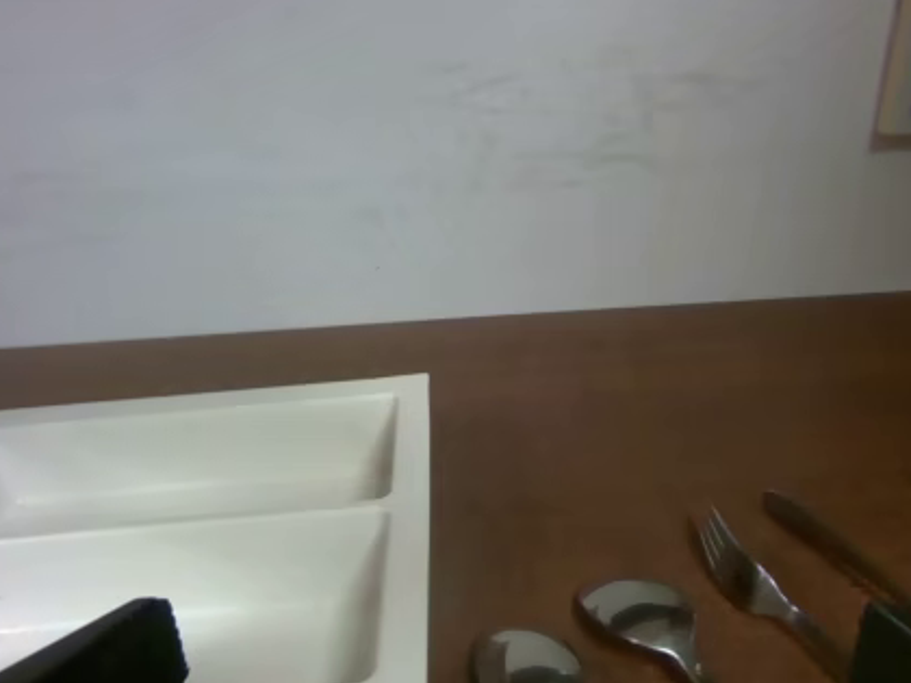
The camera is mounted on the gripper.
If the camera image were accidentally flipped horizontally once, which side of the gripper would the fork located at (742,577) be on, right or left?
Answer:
left
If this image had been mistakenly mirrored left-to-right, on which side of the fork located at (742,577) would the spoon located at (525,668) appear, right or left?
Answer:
right
